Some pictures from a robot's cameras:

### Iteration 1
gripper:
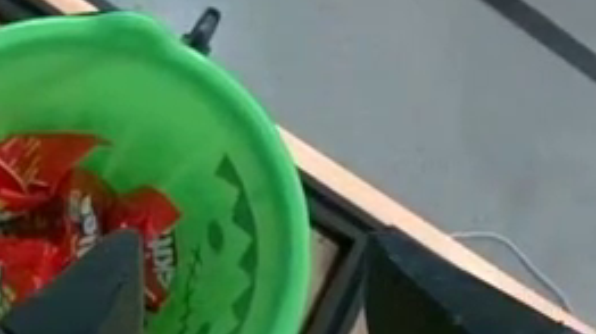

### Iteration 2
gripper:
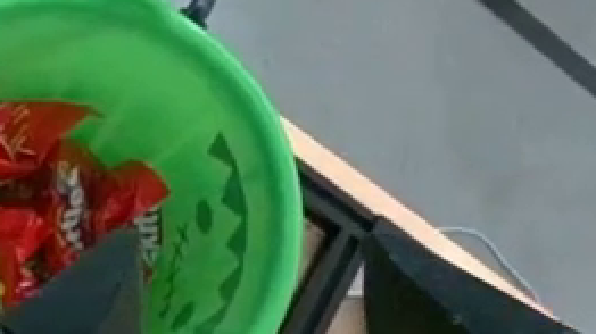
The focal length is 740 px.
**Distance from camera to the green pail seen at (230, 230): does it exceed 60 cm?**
no

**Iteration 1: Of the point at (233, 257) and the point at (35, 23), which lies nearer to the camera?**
The point at (35, 23) is closer.

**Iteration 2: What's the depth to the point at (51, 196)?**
It's roughly 31.3 cm from the lens.

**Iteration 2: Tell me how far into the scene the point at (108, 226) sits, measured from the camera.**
Looks like 33.2 cm.

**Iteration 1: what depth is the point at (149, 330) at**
Its depth is about 35.6 cm.

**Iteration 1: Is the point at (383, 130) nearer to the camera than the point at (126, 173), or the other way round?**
Going with the point at (126, 173).

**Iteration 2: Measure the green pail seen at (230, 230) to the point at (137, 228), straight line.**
It comes to 5.4 cm.

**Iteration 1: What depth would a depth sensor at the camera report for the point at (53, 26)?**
Roughly 27.6 cm.

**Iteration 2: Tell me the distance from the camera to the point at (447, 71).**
Its depth is about 163.0 cm.

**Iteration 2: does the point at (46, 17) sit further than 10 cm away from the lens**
yes

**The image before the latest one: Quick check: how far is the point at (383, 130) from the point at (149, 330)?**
Around 118.9 cm, point to point.

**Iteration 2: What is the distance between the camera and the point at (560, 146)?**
Approximately 171.0 cm.

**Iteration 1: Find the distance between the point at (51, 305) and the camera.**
7.9 cm or so.

